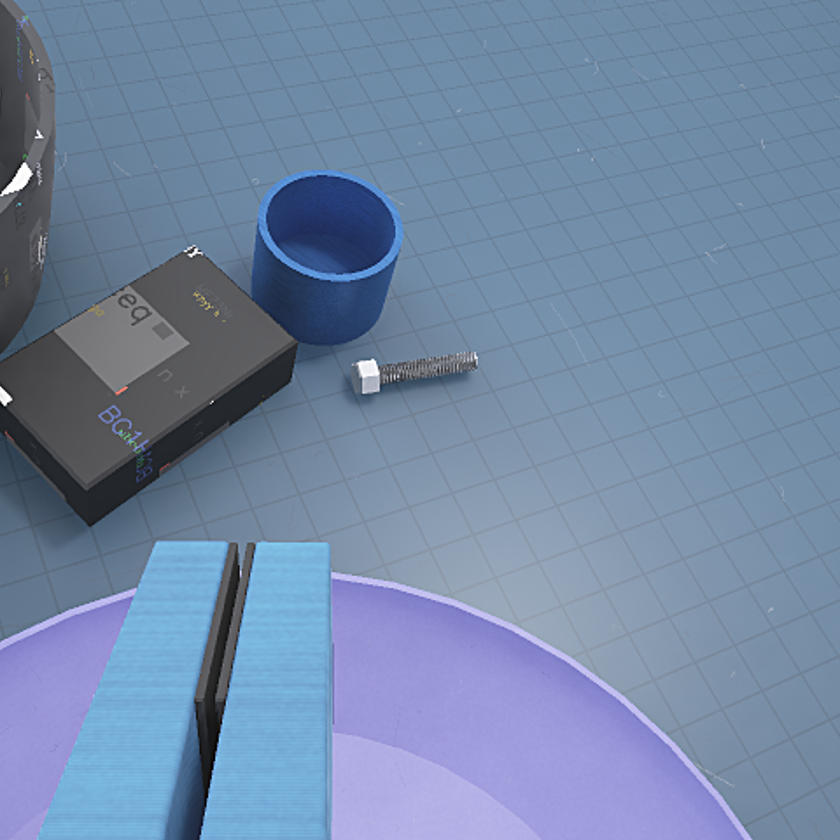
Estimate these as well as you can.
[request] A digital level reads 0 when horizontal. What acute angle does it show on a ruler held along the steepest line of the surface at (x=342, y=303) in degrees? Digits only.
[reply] 90
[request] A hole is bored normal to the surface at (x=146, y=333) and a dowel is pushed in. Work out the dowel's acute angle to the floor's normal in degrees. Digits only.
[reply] 0
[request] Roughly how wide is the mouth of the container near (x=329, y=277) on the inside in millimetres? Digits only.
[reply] 31
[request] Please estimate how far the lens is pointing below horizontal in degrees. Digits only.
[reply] 56
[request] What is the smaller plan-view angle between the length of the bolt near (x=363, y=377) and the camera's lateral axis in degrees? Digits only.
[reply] 18
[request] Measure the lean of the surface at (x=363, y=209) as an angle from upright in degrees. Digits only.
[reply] 0
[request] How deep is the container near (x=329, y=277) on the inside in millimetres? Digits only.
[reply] 22
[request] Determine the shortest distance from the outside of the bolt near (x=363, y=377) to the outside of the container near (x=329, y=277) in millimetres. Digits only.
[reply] 9
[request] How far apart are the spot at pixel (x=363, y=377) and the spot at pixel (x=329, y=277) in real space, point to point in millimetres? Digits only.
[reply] 26
